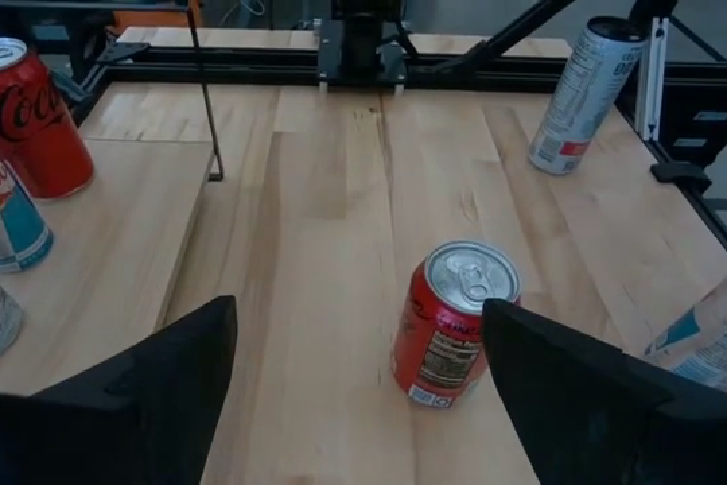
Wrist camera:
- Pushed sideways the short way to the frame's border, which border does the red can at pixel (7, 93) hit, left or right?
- left
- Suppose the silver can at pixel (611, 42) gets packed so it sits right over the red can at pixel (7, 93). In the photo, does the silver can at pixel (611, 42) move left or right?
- left
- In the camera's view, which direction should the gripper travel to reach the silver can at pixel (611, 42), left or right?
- right
